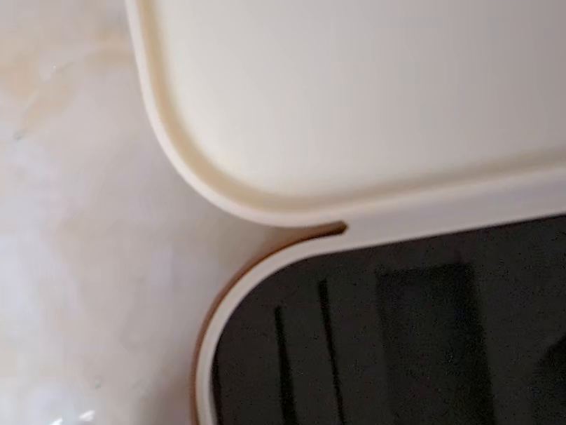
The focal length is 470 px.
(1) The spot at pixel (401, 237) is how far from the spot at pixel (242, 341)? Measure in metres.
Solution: 0.036 metres
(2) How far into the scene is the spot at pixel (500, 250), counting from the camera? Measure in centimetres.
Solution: 10.2 centimetres
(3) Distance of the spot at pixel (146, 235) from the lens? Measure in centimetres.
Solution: 10.9 centimetres
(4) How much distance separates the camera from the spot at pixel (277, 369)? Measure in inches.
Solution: 3.8 inches
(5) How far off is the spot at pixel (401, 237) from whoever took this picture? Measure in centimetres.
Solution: 10.0 centimetres
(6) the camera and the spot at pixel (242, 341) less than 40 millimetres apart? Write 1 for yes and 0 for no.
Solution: 0
